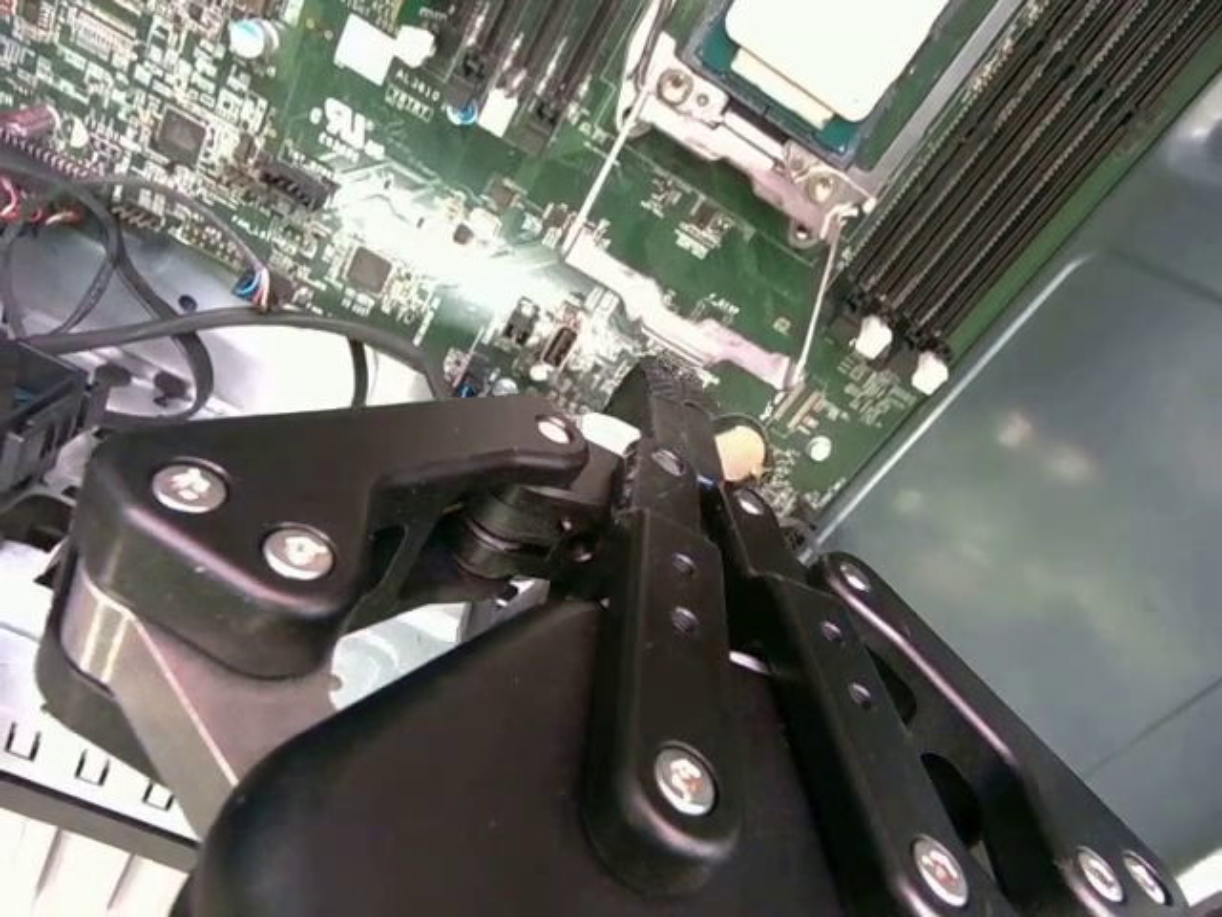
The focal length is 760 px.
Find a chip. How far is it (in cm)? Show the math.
Position in the image: (180, 138)
Edges: (172, 161), (189, 116)
Size in the image = √((189 - 172)² + (161 - 116)²) = 48 px
Real size ≈ 1.3 cm
Depth = focal length · real size / size in the image = 760 · 1.3 / 48 = 20.6 cm
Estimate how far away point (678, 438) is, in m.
0.143
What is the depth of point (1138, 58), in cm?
18.3
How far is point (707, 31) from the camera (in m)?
0.181
